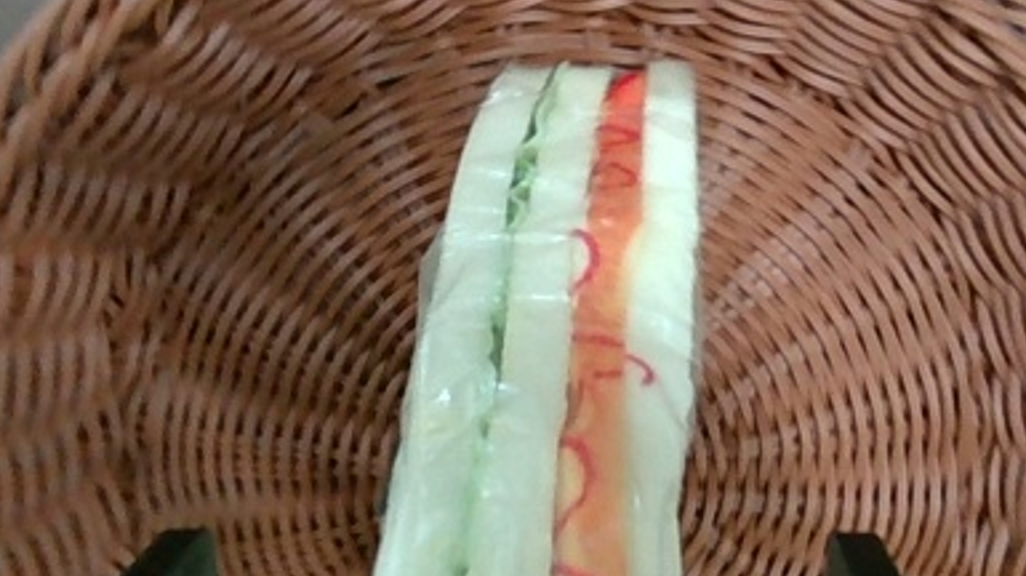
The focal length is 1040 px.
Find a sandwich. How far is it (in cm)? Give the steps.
Pixel: (547, 417)
Edge pixels: (401, 444), (689, 451)
Size in the image = sqrt((689 - 401)^2 + (451 - 444)^2) = 288 px
Physical size: about 5.0 cm
Distance from the camera = focal length * physical size / size in the image = 1040 * 5.0 / 288 = 18.1 cm
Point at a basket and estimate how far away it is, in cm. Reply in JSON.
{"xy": [147, 257], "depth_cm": 24.5}
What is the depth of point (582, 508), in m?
0.167
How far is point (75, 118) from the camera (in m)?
0.210
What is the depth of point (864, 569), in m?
0.133
